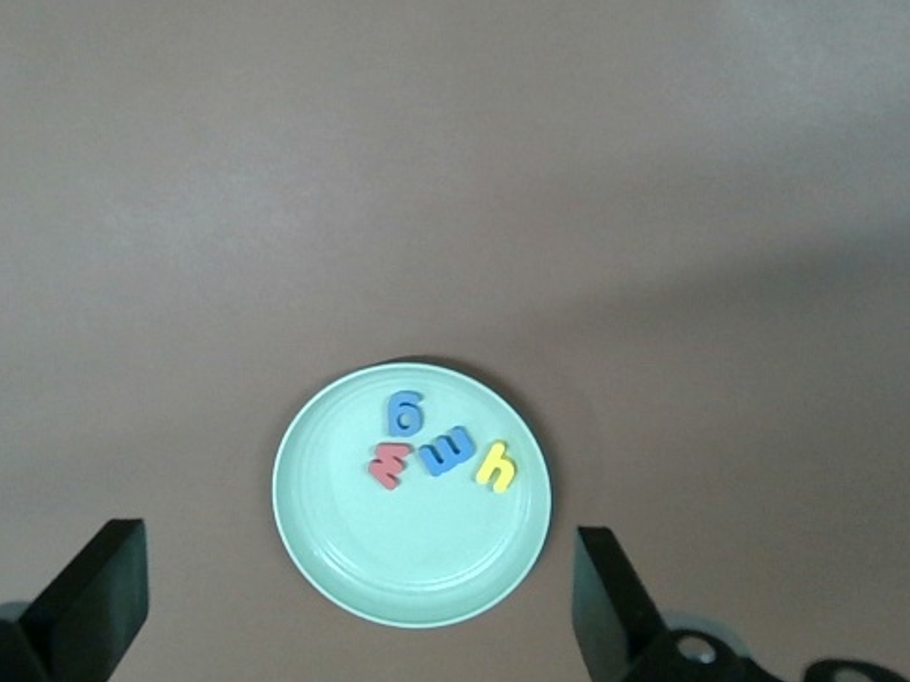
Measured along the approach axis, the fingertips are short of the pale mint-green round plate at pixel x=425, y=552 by 36.7 centimetres.
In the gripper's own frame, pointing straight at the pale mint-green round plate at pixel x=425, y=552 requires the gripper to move down.
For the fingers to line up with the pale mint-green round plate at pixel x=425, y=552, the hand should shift 2.3 centimetres to the right.
